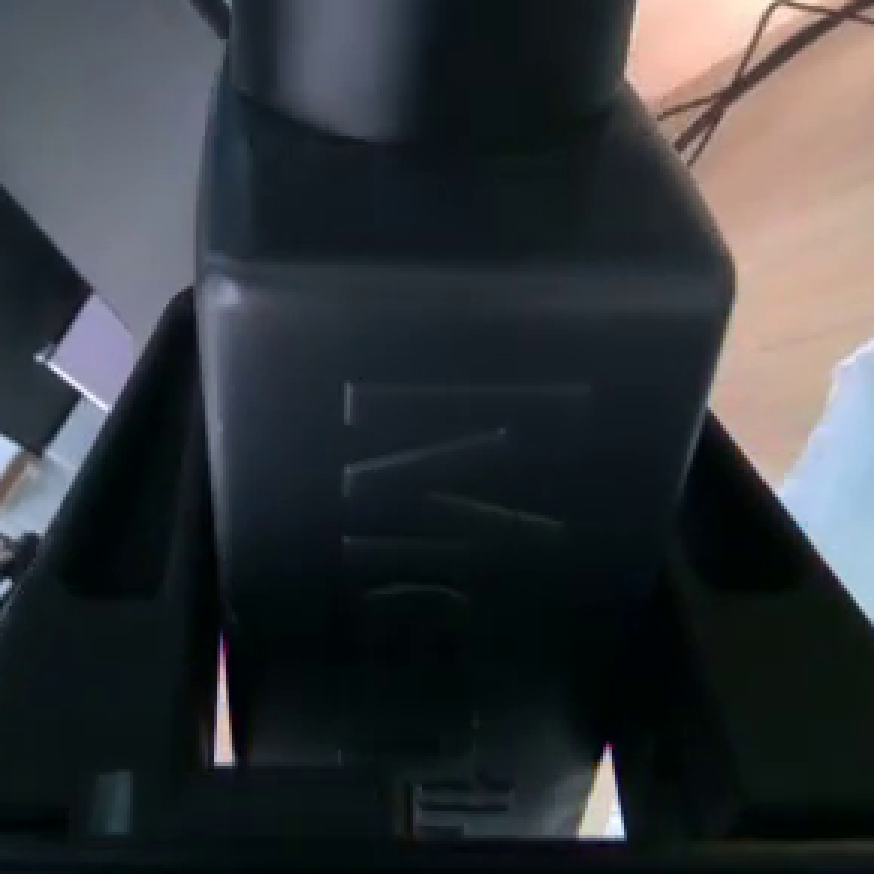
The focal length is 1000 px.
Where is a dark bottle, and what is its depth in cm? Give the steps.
Position in the image: (468, 269)
Edges: (200, 316), (727, 316)
Apparent size = 727 - 200 = 527 px
Physical size ≈ 3.4 cm
Depth = focal length * physical size / apparent size = 1000 * 3.4 / 527 = 6.5 cm
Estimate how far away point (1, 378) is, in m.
3.078
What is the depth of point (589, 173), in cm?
6.9
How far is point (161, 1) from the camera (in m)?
0.422
